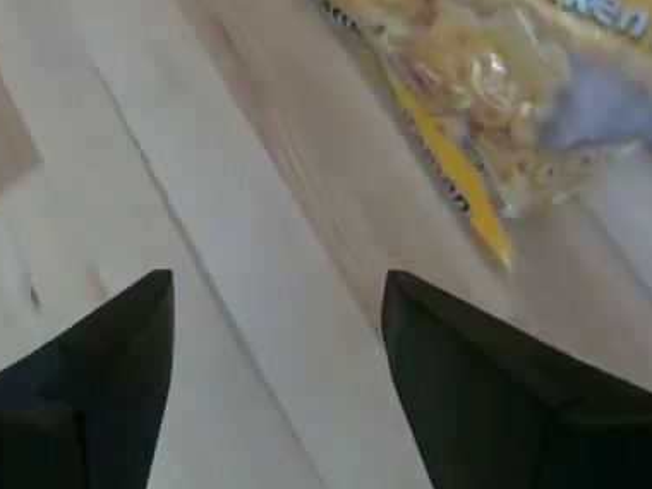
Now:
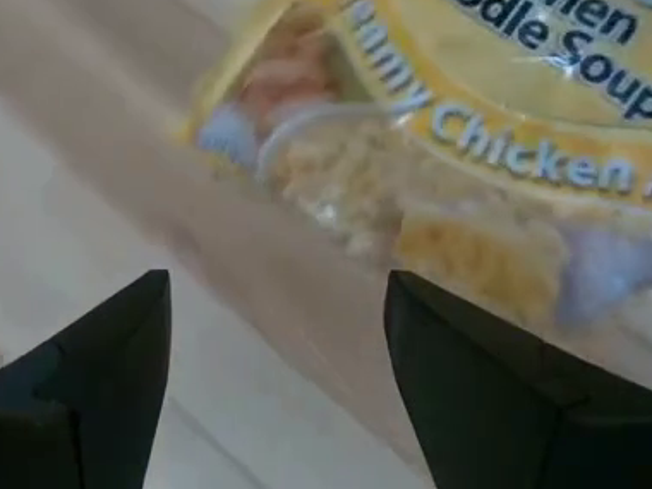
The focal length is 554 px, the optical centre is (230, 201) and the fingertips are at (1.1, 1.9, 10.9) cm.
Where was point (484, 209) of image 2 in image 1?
[511, 22]
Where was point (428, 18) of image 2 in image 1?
out of view
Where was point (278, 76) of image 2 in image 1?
out of view
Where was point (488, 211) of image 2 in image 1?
[514, 25]
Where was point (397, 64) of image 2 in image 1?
out of view
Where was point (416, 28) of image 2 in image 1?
out of view
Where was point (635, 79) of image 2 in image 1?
out of view
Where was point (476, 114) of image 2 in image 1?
out of view
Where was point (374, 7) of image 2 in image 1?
out of view
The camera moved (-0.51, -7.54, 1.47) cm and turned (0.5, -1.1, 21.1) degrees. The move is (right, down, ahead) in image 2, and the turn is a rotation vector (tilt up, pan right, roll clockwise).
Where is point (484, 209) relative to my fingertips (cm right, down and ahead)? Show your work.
Match in image 1: (511, 22)
Lens distortion: small
With the camera's turn undone = (511, 22) rotated by (-0.5, 1.1, -21.1) degrees = (440, -66)
Disparity in y = -66 − 209 = -275 px
Pixels from centre = -66 − 201 = -267 px
Depth = (focal length × move down − pixels from centre × move ahead) / disparity = (554 × (-7.54) − (-267) × 1.47) / (-275) = (-4177.16 − (-392.49)) / (-275) = -3784.67 / (-275) = 13.8 cm
Right of the camera = (x − centre x) × depth / focal length = (484 − 230) × 13.8 / 554 = 6.3 cm
Down from the camera = (y − centre y) × depth / focal length = (209 − 201) × 13.8 / 554 = 0.2 cm
From the fingertips = (right, down, depth) − fingertips = (6.3, 0.2, 13.8) − (1.1, 1.9, 10.9) = (5.2, -1.7, 2.9) cm
Between the fingers? no
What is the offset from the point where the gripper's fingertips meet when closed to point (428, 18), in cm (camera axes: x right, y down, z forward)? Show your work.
Match in image 1: out of view, so can't triangulate
Depth by eye ≈ 13.4 cm
Right of the camera = (x − centre x) × depth / focal length = (428 − 230) × 13.4 / 554 = 4.8 cm
Down from the camera = (y − centre y) × depth / focal length = (18 − 201) × 13.4 / 554 = -4.4 cm
From the fingertips = (right, down, depth) − fingertips = (4.8, -4.4, 13.4) − (1.1, 1.9, 10.9) = (3.7, -6.3, 2.5) cm
Between the fingers? no
